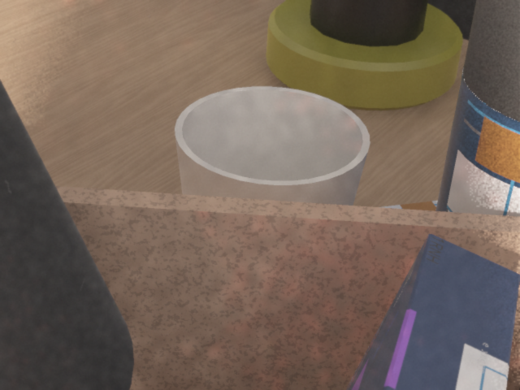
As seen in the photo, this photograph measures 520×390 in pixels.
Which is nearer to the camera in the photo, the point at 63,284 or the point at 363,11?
the point at 63,284

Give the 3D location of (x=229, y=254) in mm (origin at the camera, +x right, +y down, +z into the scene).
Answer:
(-11, 21, 334)

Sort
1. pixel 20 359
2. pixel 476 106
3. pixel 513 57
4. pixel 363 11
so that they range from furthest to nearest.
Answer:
pixel 363 11 → pixel 476 106 → pixel 513 57 → pixel 20 359

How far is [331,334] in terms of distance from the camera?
1.158ft

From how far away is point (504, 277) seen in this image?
0.939 ft

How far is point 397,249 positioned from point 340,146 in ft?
0.331

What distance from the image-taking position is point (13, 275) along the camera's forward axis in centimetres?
21.8

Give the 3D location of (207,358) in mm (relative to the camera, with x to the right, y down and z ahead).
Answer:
(-20, 61, 362)

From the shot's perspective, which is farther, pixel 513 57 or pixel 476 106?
pixel 476 106

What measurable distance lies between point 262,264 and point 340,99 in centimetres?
31.8

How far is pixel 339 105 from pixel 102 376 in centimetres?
20.2

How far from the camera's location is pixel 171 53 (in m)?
0.698

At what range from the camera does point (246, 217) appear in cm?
32.5

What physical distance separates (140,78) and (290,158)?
0.248 metres

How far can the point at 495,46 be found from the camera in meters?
0.325

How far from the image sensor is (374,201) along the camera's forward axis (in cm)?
55.2

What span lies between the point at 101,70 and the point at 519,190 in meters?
0.396

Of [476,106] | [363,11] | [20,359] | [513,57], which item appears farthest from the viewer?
[363,11]

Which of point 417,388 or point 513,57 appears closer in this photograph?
point 417,388

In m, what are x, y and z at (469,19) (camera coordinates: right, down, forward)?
(0.175, -0.146, 0.808)

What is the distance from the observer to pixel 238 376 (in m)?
0.366

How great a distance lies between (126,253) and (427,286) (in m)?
0.114

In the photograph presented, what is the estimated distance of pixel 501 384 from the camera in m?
0.246
